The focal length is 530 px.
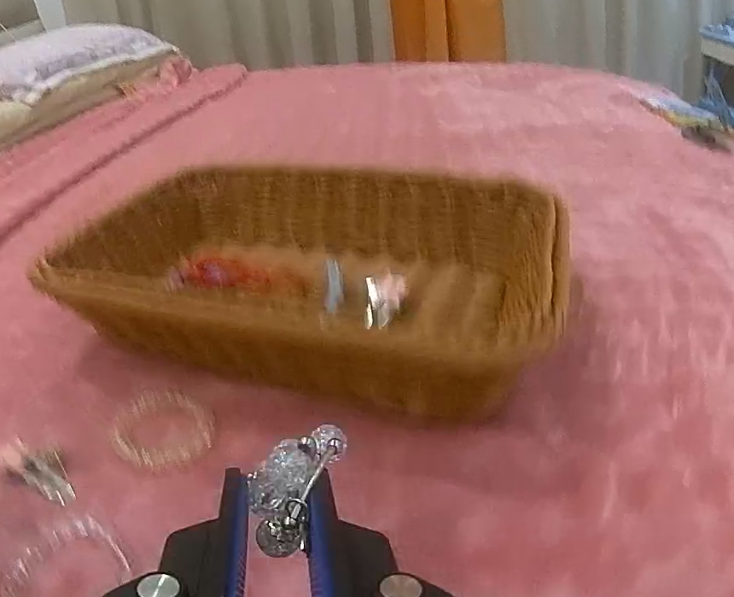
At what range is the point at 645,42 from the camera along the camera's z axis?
169.0cm

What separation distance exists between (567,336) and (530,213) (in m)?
0.077

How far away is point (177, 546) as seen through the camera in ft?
0.268

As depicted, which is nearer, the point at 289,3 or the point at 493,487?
the point at 493,487

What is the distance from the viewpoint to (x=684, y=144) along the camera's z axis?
662mm

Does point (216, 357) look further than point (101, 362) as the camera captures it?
No

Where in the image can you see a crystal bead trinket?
[294,480]

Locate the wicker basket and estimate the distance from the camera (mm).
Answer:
(451,369), 185 mm

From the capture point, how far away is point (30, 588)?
15.3cm

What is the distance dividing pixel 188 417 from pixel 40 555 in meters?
0.099

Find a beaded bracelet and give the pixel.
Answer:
[161,427]

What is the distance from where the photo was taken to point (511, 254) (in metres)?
0.321

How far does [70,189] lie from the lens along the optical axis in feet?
1.956

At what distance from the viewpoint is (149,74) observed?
3.949 ft

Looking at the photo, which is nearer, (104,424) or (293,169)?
(104,424)

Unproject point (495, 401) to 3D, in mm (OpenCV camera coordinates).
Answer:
(56, 43, 219)

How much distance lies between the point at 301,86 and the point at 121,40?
0.541 meters

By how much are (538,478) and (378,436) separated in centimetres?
7.3

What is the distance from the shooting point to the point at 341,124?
0.722 m

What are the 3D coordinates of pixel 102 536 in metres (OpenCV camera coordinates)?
(-0.106, 0.097, 0.179)
